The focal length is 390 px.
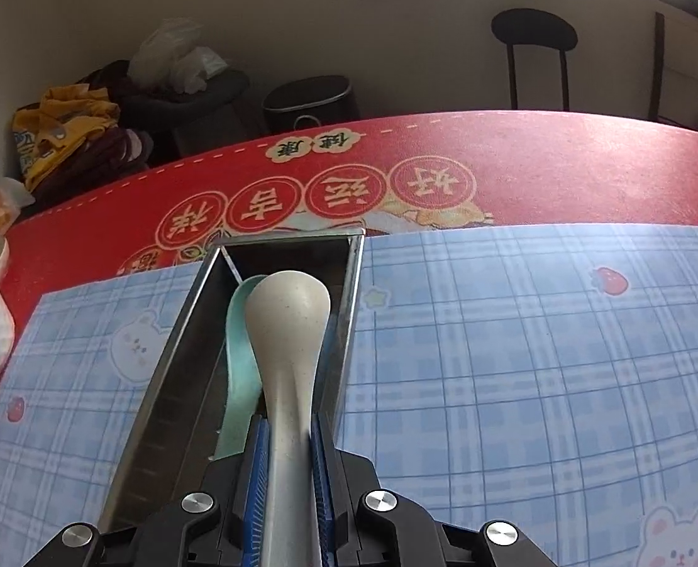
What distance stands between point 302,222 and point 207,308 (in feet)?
0.379

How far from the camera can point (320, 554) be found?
0.077 meters

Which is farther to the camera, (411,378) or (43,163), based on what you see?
(43,163)

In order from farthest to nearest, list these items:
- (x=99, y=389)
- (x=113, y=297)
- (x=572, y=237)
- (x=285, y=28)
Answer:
(x=285, y=28), (x=113, y=297), (x=572, y=237), (x=99, y=389)

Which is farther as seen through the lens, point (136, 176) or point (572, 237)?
point (136, 176)

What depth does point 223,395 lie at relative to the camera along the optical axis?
20.4 cm

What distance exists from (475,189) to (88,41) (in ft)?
3.952

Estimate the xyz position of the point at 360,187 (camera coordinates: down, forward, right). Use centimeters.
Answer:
(-8.1, 32.2, 1.1)

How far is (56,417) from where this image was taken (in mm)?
208

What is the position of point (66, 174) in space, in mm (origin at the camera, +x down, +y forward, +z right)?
(-217, 543, -488)

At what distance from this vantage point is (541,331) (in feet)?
0.660

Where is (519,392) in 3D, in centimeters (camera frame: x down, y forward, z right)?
(5.2, 17.9, 8.9)

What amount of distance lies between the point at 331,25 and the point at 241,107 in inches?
14.21

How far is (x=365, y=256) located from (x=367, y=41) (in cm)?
93.2

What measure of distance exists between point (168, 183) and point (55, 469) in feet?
1.078

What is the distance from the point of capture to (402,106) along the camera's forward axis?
3.488ft

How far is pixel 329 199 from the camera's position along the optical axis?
316mm

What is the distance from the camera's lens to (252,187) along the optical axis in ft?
1.163

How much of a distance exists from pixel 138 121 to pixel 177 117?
0.090 metres

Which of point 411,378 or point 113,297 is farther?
point 113,297

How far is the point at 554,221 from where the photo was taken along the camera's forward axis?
0.260m

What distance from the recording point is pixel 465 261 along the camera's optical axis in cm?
24.5

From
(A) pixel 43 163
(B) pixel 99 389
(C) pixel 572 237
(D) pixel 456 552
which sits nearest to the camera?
(D) pixel 456 552
